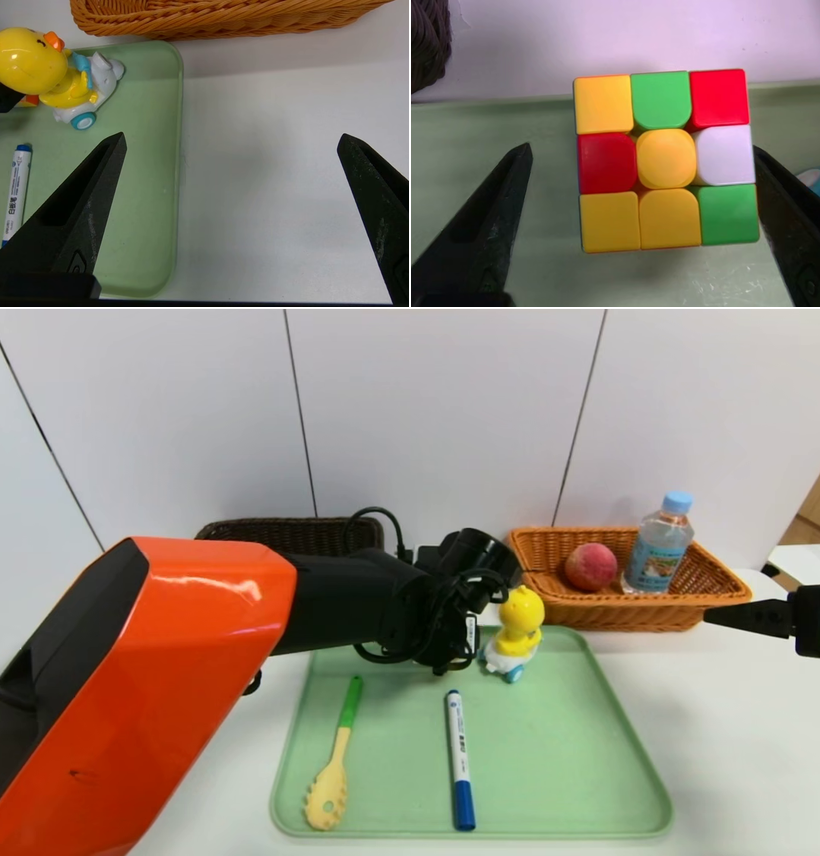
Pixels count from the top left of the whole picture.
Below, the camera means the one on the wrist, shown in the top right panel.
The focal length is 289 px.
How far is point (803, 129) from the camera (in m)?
0.146
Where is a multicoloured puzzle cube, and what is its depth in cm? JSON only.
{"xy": [664, 161], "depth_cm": 9.1}
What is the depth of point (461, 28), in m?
0.155
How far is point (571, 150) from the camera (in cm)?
14.8
